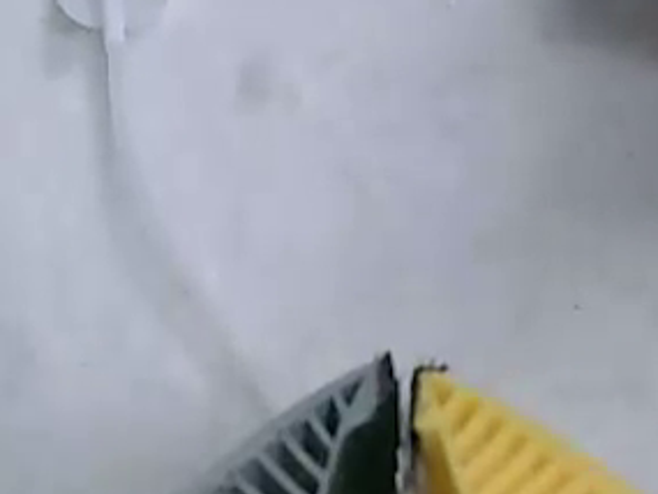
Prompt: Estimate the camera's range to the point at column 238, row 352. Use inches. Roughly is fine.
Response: Approx. 8 in.

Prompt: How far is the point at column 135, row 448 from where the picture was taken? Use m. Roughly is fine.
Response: Approx. 0.20 m.

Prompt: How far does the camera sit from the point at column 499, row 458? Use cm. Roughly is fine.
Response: Approx. 11 cm.

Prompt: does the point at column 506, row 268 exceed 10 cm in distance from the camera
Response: Yes.

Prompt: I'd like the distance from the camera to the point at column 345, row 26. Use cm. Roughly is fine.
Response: Approx. 24 cm.

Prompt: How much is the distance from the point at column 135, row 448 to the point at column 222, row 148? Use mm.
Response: Approx. 66 mm.

